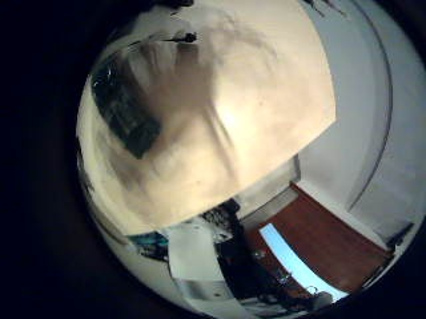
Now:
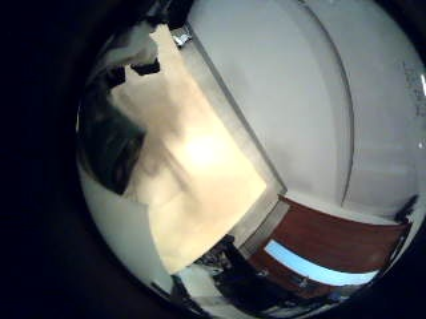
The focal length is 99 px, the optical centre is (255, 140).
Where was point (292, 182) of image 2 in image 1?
[309, 172]
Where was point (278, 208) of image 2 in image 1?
[286, 194]
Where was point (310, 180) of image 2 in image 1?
[331, 172]
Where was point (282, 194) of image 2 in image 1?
[295, 182]
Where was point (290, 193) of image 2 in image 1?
[303, 182]
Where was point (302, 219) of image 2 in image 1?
[307, 212]
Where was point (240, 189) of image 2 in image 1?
[322, 103]
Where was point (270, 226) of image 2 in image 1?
[273, 209]
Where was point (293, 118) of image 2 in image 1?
[337, 99]
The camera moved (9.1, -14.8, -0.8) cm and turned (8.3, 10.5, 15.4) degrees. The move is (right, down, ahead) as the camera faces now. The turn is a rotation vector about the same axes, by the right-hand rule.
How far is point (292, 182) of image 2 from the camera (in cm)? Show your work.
Match in image 1: (309, 172)
Lens distortion: too large to triangulate
Depth ≈ 113.8 cm
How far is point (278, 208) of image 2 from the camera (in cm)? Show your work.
Match in image 1: (286, 194)
Lens distortion: too large to triangulate
Depth ≈ 127.8 cm
